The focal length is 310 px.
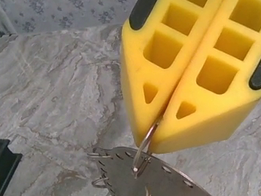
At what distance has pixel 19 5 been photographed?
2.731 ft

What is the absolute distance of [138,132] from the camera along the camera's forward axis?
98 mm

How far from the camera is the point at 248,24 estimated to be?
4.16 inches

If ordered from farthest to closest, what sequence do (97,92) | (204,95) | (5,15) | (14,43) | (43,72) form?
(5,15), (14,43), (43,72), (97,92), (204,95)

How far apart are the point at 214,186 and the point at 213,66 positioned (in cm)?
31.8

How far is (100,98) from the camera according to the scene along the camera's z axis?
55.1 centimetres

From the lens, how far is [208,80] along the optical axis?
0.338 ft

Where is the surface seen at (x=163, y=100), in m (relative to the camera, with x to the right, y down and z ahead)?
(0.010, 0.001, 0.096)

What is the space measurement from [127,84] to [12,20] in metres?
0.864

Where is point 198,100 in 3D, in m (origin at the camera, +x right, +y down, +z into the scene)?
(0.021, 0.001, 0.094)

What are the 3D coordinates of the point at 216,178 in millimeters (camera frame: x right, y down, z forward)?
(111, 104, 387)

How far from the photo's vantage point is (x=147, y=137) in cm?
9.6

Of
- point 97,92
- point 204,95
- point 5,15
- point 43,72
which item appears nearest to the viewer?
point 204,95

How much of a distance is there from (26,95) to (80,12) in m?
0.303

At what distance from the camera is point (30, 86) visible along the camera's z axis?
62.9 cm

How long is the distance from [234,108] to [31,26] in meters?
0.866

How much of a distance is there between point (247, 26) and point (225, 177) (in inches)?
12.47

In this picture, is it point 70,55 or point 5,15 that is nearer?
point 70,55

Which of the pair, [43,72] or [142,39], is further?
[43,72]

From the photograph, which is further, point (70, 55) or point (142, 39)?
point (70, 55)

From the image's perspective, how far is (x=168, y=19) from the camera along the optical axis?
0.347ft

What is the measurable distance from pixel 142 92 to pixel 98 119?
0.424 meters

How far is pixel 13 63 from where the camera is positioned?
0.707 m
